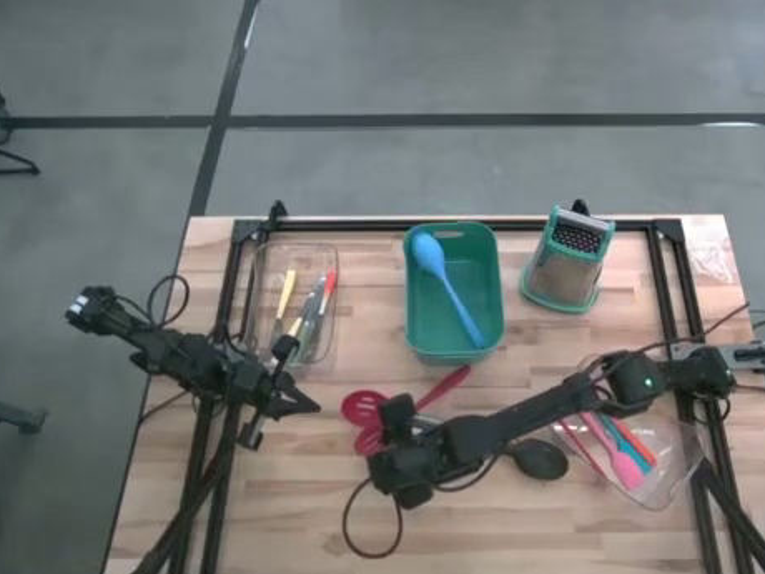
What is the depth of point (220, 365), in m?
0.814
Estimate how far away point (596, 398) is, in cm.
70.3
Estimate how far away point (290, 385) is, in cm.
84.3
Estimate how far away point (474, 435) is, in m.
0.748
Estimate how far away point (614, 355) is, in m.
0.752
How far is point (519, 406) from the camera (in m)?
0.738
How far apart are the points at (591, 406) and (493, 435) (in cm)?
14.1
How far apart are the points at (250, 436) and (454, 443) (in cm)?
31.0
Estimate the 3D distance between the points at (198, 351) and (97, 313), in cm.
24.7
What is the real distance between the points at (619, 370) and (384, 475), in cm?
36.5
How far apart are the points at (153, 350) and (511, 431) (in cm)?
58.3
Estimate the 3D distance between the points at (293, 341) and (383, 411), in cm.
18.6
